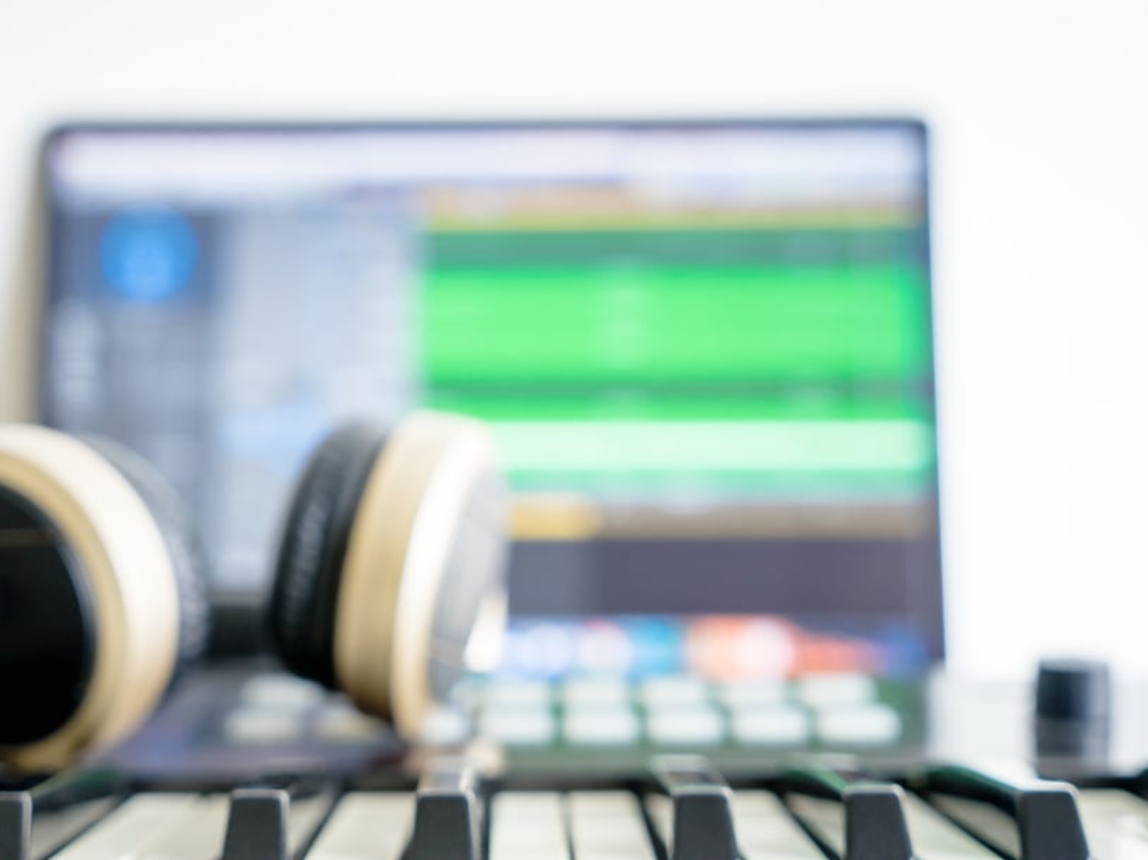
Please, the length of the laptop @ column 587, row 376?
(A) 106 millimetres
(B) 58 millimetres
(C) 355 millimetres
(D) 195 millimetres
C
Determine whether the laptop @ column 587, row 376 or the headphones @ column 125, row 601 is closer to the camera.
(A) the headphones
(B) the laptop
A
